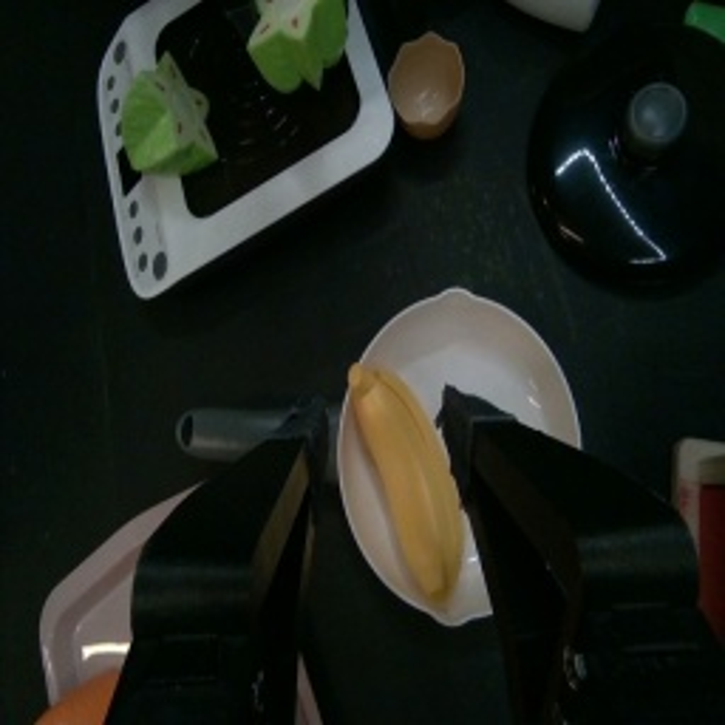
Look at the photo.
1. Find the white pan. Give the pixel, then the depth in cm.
(539, 372), 26.3 cm
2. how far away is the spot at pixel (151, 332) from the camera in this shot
34.2 cm.
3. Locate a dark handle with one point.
(244, 434)
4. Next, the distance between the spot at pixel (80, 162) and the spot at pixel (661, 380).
46.9 cm.
